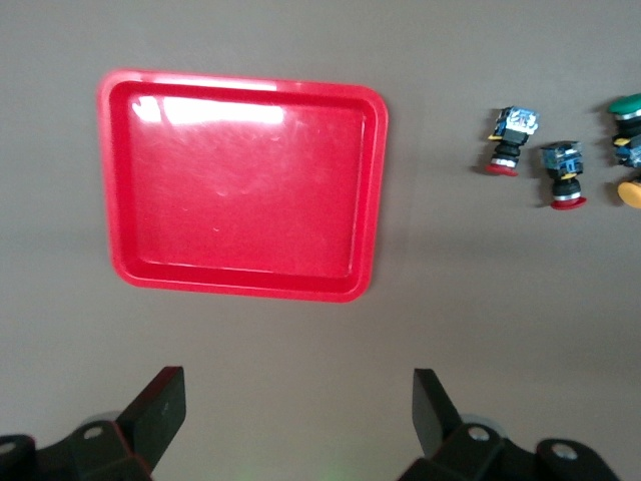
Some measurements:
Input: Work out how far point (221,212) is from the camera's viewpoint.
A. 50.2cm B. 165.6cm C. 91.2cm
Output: A. 50.2cm
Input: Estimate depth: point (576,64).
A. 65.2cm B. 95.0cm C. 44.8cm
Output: C. 44.8cm
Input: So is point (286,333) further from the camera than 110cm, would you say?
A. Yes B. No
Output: B. No
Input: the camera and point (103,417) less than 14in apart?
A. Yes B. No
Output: B. No
